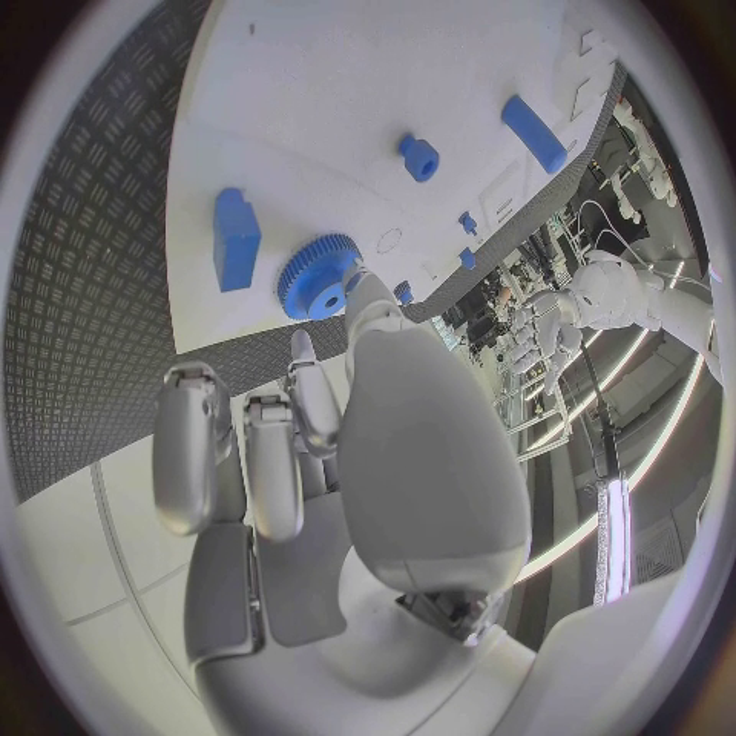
The depth offset of pixel x=227, y=331 relative to pixel x=249, y=267 is 7 centimetres.
The depth offset of the wheel near x=318, y=276 relative to pixel x=264, y=169 is 6 centimetres.
The depth offset of pixel x=315, y=284 relative to pixel x=316, y=170 is 5 centimetres.
The depth offset of pixel x=364, y=244 relative to pixel x=298, y=160 is 8 centimetres.
A string stretched from the wheel near x=318, y=276 to pixel x=249, y=267 would measure 6 centimetres.
